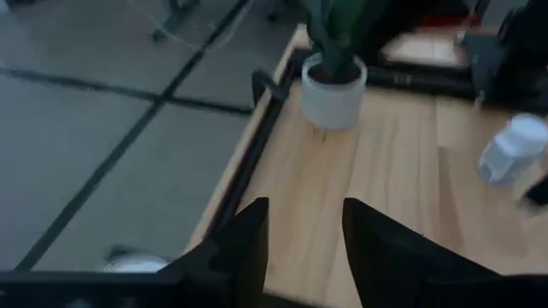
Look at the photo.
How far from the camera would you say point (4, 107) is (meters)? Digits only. 1.992
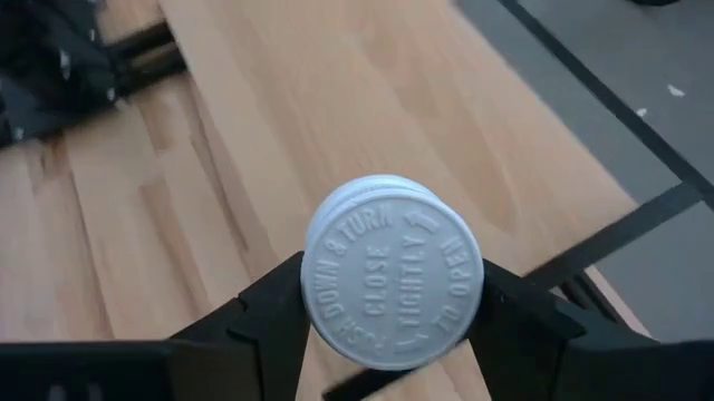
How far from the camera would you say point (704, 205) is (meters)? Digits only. 1.206
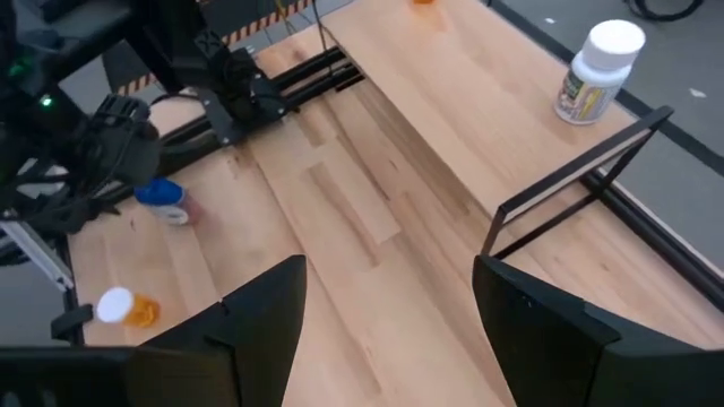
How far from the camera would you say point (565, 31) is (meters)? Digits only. 1.816
